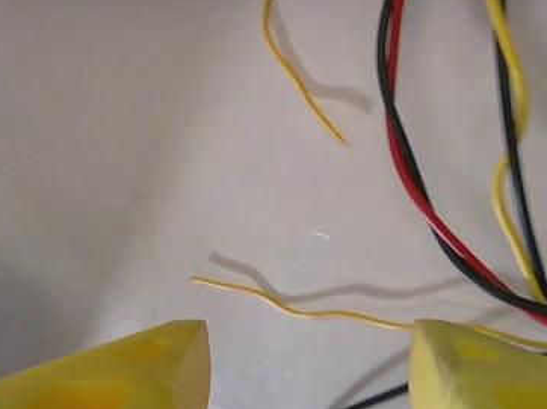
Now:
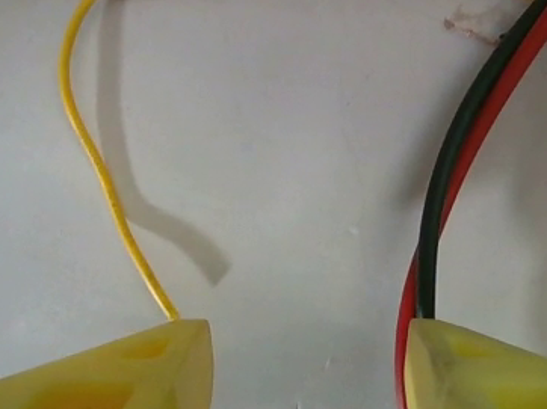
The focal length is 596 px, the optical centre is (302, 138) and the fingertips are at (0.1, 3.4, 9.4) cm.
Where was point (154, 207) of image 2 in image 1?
[322, 85]
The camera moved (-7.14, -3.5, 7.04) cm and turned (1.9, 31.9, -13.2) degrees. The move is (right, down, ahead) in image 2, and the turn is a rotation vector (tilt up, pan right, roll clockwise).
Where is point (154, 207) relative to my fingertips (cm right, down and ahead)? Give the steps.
In image 1: (322, 85)
Lens distortion: small
With the camera's turn undone = (322, 85) rotated by (-1.9, -31.9, 13.2) degrees = (-26, 63)
Shift in x = -26 - 154 = -180 px
Pixels from centre = -26 - 302 = -328 px
Depth = (focal length · move right - pixels from centre · move ahead) / shift = (596 · (-7.14) - (-328) · 7.04) / (-180) = (-4255.44 - (-2309.12)) / (-180) = -1946.32 / (-180) = 10.8 cm
Right of the camera = (x - centre x) · depth / focal length = (154 - 302) · 10.8 / 596 = -2.7 cm
Down from the camera = (y - centre y) · depth / focal length = (207 - 138) · 10.8 / 596 = 1.3 cm
Offset = (right, down, depth) - fingertips = (-2.7, 1.3, 10.8) - (0.1, 3.4, 9.4) = (-2.8, -2.1, 1.4) cm
Between the fingers? no
